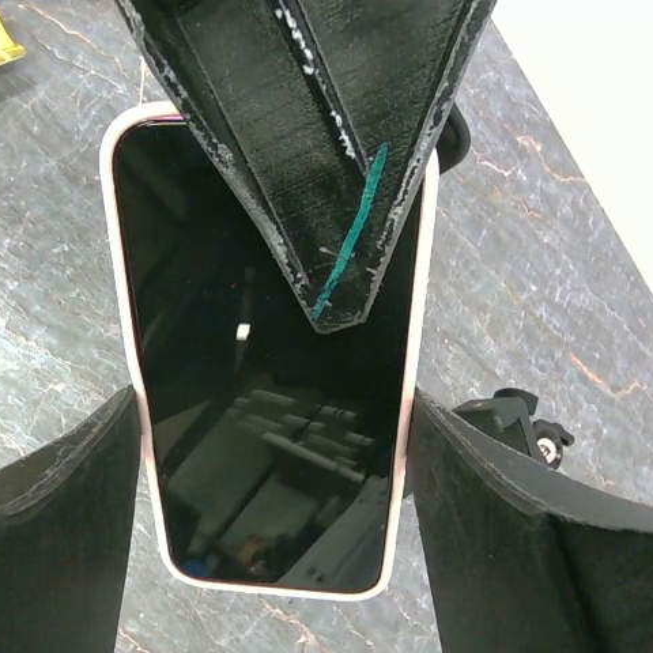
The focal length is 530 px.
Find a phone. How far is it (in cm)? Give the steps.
Pixel: (275, 421)
Edge pixels: (124, 337), (416, 372)
Size in the image = √((416 − 124)² + (372 − 337)²) = 294 px
Actual size ≈ 7.5 cm
Depth = focal length × actual size ÷ size in the image = 530 × 7.5 ÷ 294 = 13.5 cm
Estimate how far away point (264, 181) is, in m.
0.108
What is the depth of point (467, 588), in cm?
9.9
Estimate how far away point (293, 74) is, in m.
0.097
